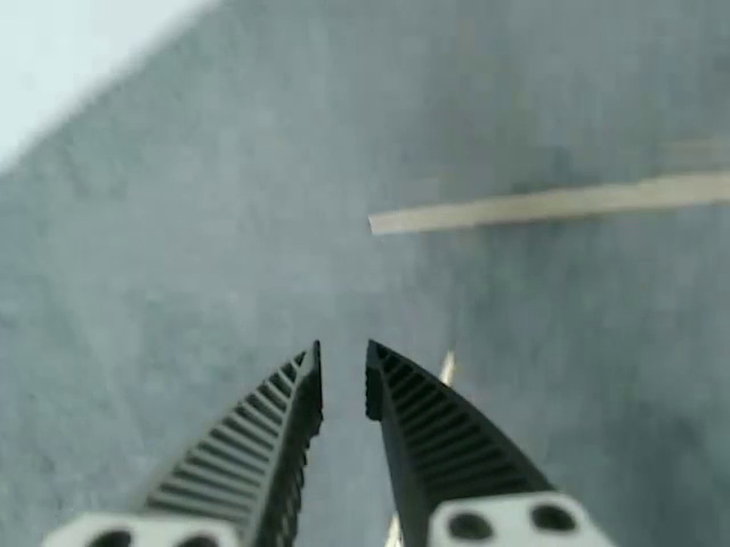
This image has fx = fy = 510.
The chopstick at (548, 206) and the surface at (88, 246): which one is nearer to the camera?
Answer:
chopstick at (548, 206)
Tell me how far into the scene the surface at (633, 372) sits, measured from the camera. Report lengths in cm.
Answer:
25.2
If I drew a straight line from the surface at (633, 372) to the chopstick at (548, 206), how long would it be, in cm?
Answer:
9.1
